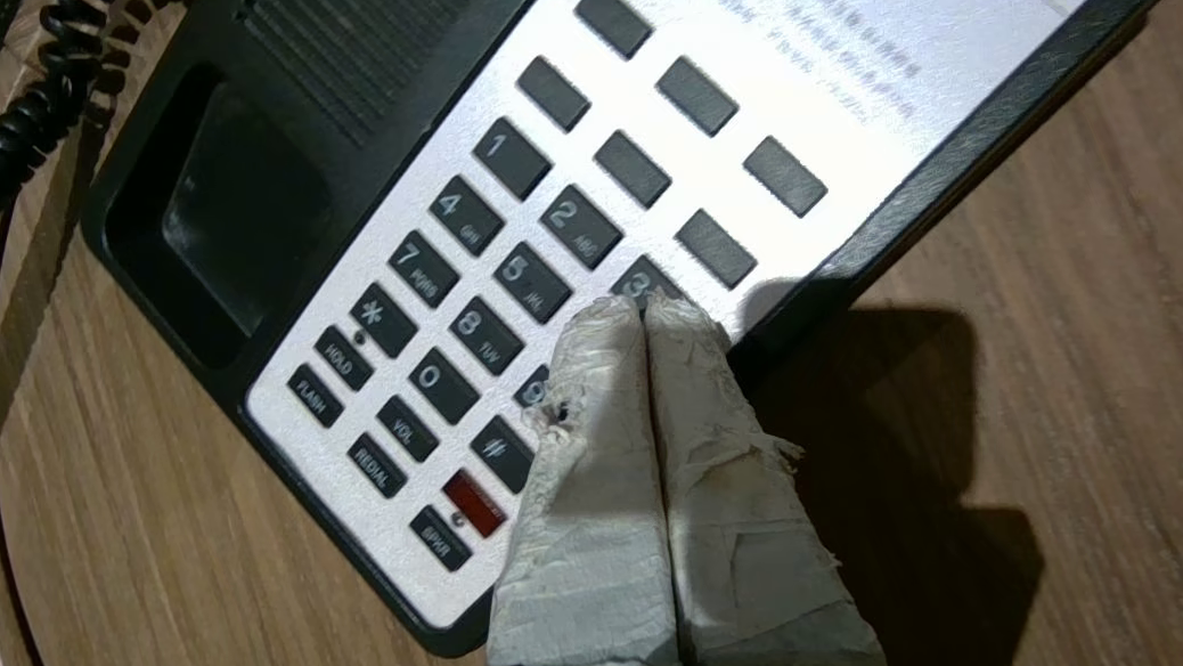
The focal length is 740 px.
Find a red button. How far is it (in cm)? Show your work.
Position in the image: (480, 511)
Edges: (451, 479), (497, 529)
Apparent size = sqrt((497 - 451)^2 + (529 - 479)^2) = 68 px
Real size ≈ 1.5 cm
Distance from the camera = focal length * real size / apparent size = 740 * 1.5 / 68 = 16.3 cm
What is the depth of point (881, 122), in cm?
13.0
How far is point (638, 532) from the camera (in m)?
0.083
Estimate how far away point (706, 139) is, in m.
0.139
